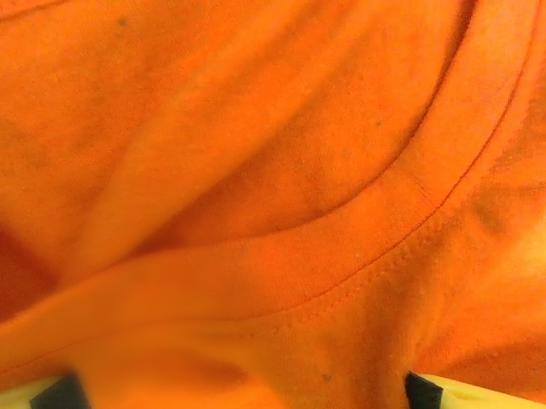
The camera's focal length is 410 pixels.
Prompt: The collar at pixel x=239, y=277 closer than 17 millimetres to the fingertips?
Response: no

